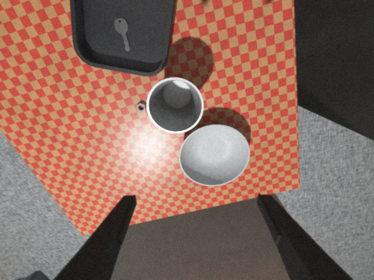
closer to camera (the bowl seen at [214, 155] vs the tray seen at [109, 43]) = the tray
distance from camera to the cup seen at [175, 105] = 14.4 in
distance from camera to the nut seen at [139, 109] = 14.4 in
